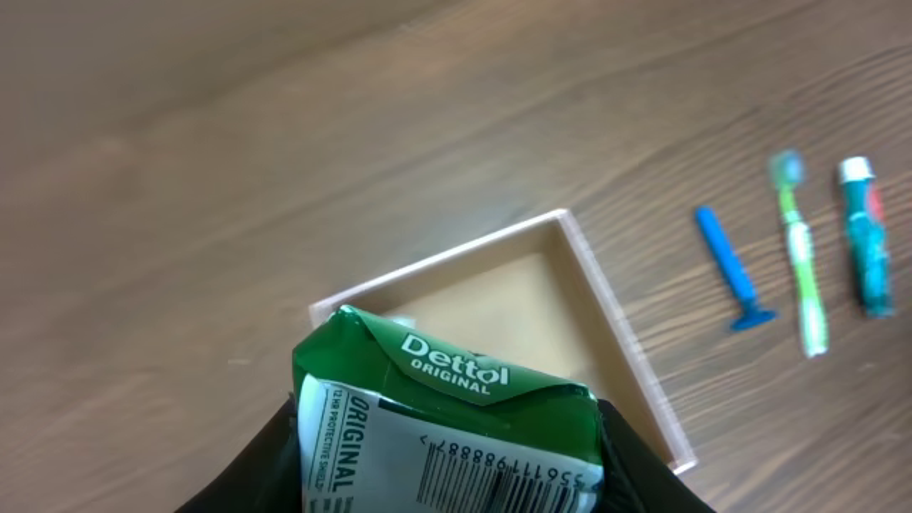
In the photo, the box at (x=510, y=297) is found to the right of the gripper.
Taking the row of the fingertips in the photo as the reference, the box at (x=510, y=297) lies above it.
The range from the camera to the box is 419 mm.
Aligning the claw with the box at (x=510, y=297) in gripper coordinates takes 48 mm right and 144 mm down.
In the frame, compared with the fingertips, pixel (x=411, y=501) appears lower.
